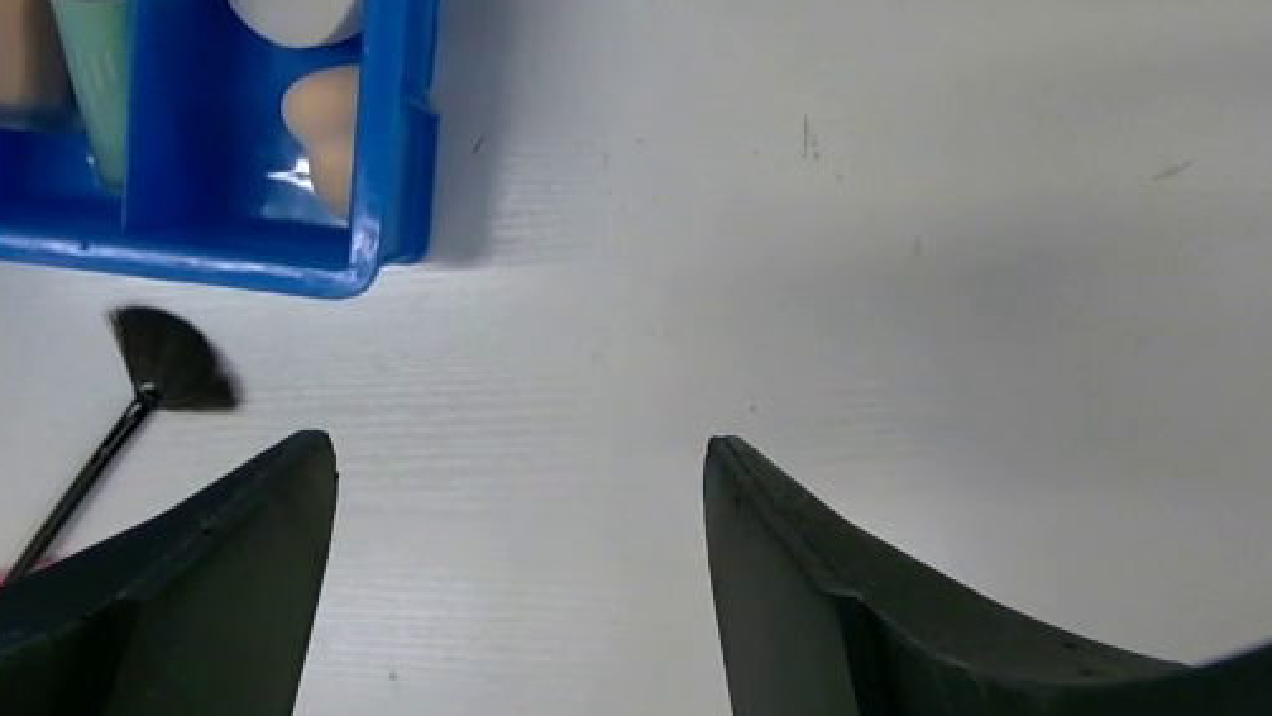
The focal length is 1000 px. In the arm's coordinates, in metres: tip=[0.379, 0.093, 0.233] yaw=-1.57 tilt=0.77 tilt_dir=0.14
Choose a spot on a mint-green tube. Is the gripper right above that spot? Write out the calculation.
Mint-green tube: pixel (94, 26)
Spot straight below the gripper: (620, 315)
Error right in the picture ~ -0.161 m
Error up in the picture ~ 0.096 m
Picture right, in the arm's axes = (cos(yaw), sin(yaw)) = (cos(-1.57), sin(-1.57)) = (0.001, -1.000)
Picture up, in the arm's axes = (-sin(yaw), cos(yaw)) = (1.000, 0.001)
Move = error right * picture right + error up * picture up = -0.161 * (0.001, -1.000) + 0.096 * (1.000, 0.001) = (0.096, 0.161) m
New position = tip + move = (0.379, 0.093) + (0.096, 0.161) = (0.475, 0.254) m
Distance to move = sqrt(0.096**2 + 0.161**2) = 0.187 m
Lined up (within 0.02 m)? 0.187 >= 0.02, so no
